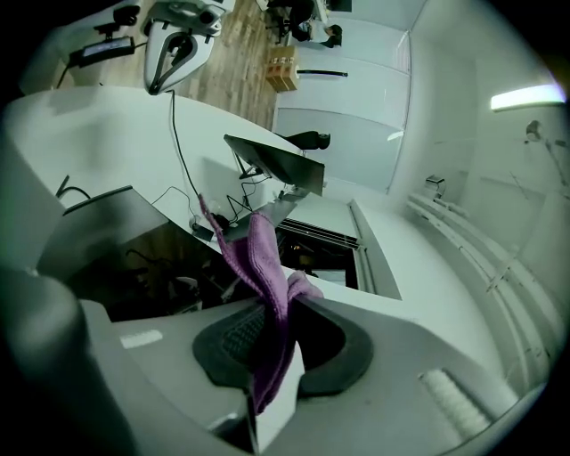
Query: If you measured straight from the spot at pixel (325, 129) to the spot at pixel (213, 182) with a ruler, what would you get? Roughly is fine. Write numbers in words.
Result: two hundred forty centimetres
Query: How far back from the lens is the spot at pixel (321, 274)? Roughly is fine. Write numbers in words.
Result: one hundred twenty-seven centimetres
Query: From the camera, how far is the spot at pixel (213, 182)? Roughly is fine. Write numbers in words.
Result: fifty-seven centimetres
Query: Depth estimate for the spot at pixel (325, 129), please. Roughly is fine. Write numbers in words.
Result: two hundred seven centimetres
